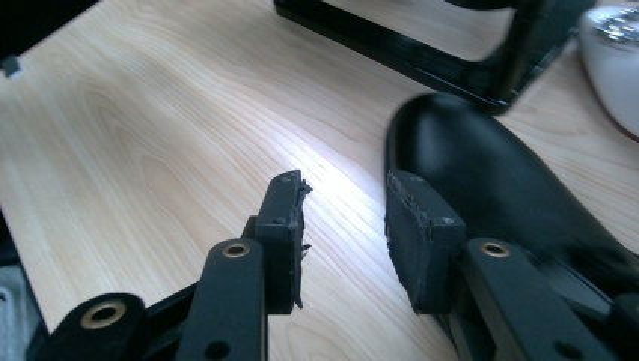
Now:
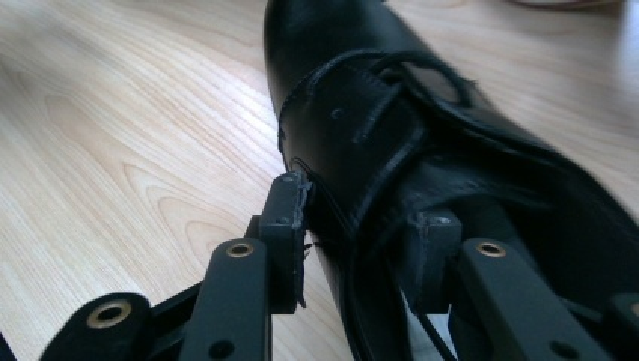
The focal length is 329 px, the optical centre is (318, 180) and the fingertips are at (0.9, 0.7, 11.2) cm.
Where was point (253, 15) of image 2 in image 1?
[359, 109]
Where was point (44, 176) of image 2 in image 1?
[136, 243]
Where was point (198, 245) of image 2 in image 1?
[299, 355]
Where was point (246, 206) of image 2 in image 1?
[351, 317]
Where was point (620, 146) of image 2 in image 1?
out of view
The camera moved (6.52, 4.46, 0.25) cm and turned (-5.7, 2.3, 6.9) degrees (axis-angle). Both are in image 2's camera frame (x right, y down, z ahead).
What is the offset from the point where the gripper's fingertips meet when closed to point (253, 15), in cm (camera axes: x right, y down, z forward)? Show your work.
Match in image 1: (359, 109)
Lens distortion: small
With the camera's turn undone = (359, 109) rotated by (5.7, -2.3, -6.9) degrees = (336, 71)
Parallax in x = 336 − 253 = 83 px
Pixels from centre = 336 − 318 = 18 px
Depth = (focal length × move right − pixels from centre × move ahead) ÷ parallax = (329 × 6.52 − 18 × 0.25) ÷ 83 = (2145.08 − 4.5) ÷ 83 = 2140.58 ÷ 83 = 25.8 cm
Right of the camera = (x − centre x) × depth ÷ focal length = (253 − 318) × 25.8 ÷ 329 = -5.1 cm
Down from the camera = (y − centre y) × depth ÷ focal length = (15 − 180) × 25.8 ÷ 329 = -12.9 cm
Offset = (right, down, depth) − fingertips = (-5.1, -12.9, 25.8) − (0.9, 0.7, 11.2) = (-6.0, -13.6, 14.6) cm
Between the fingers? no
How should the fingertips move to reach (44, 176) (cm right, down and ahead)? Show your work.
Match in image 1: (136, 243)
Lens distortion: small
With the camera's turn undone = (136, 243) rotated by (5.7, -2.3, -6.9) degrees = (129, 233)
Parallax in x = 129 − 44 = 85 px
Pixels from centre = 129 − 318 = -189 px
Depth = (focal length × move right − pixels from centre × move ahead) ÷ parallax = (329 × 6.52 − (-189) × 0.25) ÷ 85 = (2145.08 − (-47.25)) ÷ 85 = 2192.33 ÷ 85 = 25.8 cm
Right of the camera ≈ -21.8 cm
Down from the camera ≈ -0.3 cm
Offset = (right, down, depth) − fingertips = (-21.8, -0.3, 25.8) − (0.9, 0.7, 11.2) = (-22.7, -1.0, 14.6) cm
Between the fingers? no
